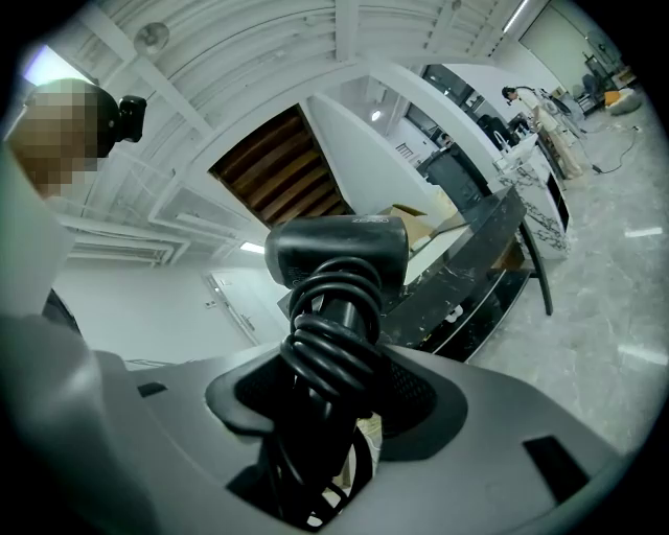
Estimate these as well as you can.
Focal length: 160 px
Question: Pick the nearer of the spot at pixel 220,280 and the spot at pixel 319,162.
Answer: The spot at pixel 319,162

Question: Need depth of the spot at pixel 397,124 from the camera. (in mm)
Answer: 4756 mm

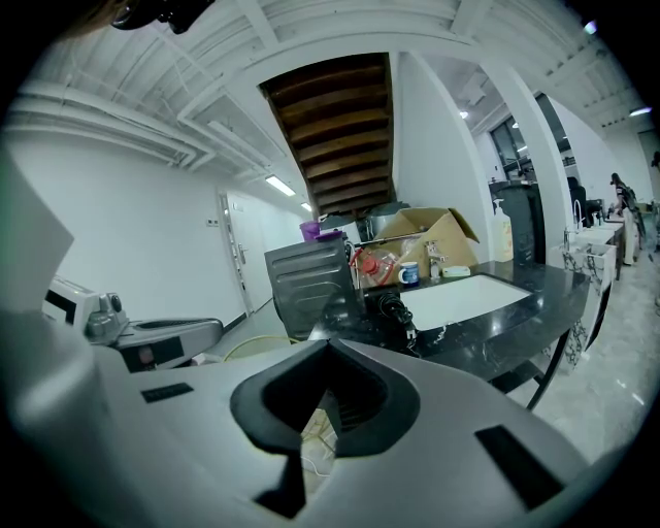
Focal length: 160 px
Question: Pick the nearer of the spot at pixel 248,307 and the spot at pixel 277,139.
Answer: The spot at pixel 277,139

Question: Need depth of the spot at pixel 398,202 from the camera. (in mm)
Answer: 1642 mm

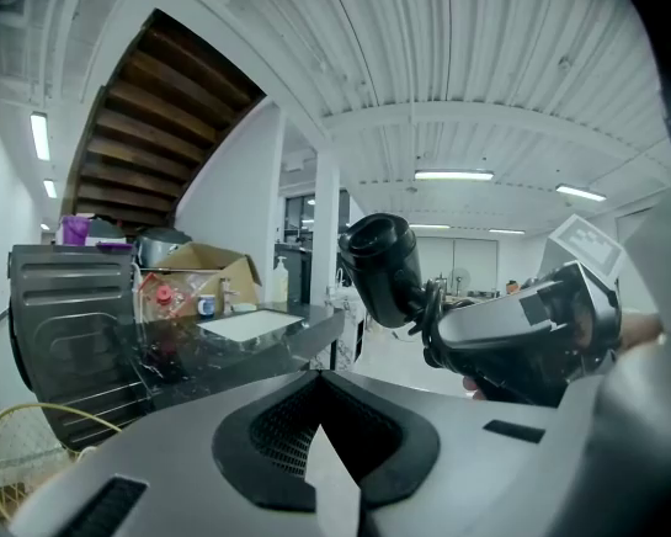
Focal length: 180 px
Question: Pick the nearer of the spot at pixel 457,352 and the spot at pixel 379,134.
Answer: The spot at pixel 457,352

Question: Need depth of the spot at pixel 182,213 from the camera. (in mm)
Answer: 1920 mm

